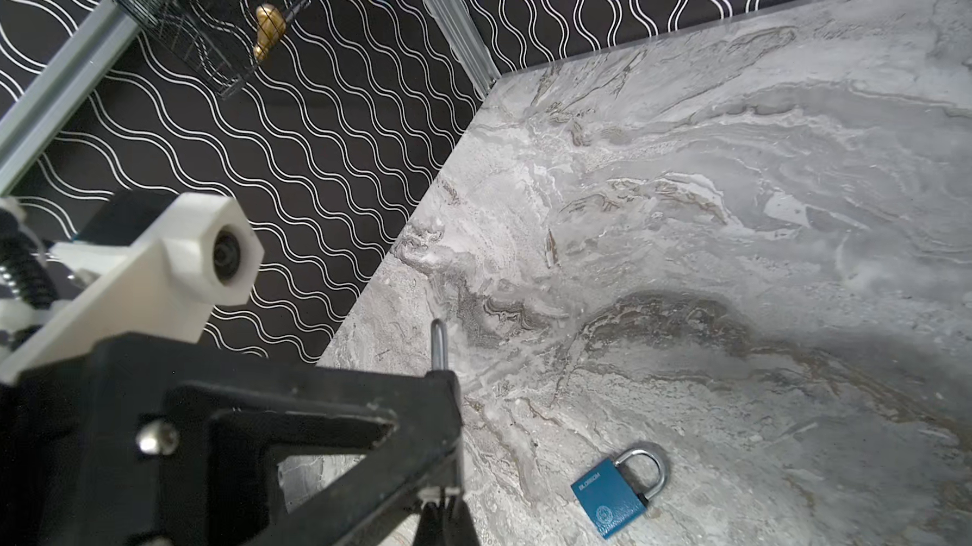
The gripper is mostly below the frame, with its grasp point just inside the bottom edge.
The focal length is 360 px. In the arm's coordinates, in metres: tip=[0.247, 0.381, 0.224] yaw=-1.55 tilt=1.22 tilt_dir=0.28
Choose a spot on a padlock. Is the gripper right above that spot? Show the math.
Padlock: at (610, 501)
Spot straight below the gripper: (441, 522)
Error right in the picture ≈ -0.001 m
Error up in the picture ≈ 0.040 m
Picture right, in the arm's axes = (cos(yaw), sin(yaw)) = (cos(-1.55), sin(-1.55)) = (0.021, -1.000)
Picture up, in the arm's axes = (-sin(yaw), cos(yaw)) = (1.000, 0.021)
Move = error right · picture right + error up · picture up = -0.001 · (0.021, -1.000) + 0.040 · (1.000, 0.021) = (0.040, 0.002) m
Goal = tip + move = (0.247, 0.381) + (0.040, 0.002) = (0.287, 0.383) m
Length of the move = √(0.040² + 0.002²) = 0.040 m
Lined up (within 0.02 m)? 0.040 ≥ 0.02, so no
